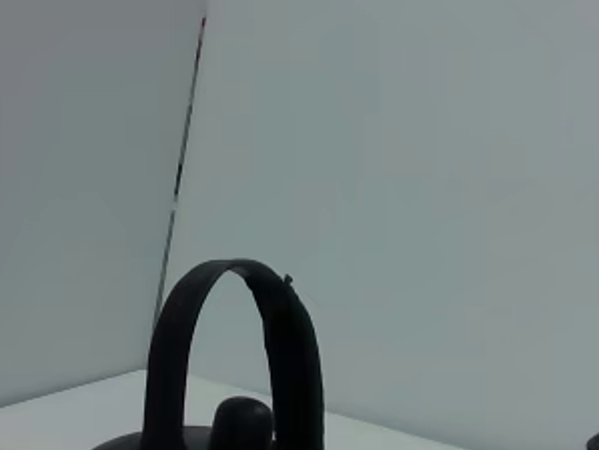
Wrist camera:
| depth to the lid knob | 40.4 cm. |
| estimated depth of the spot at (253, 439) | 40.5 cm. |
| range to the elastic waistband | Not in this picture. |
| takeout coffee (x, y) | No takeout coffee in this image. |
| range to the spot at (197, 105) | 90.6 cm. |
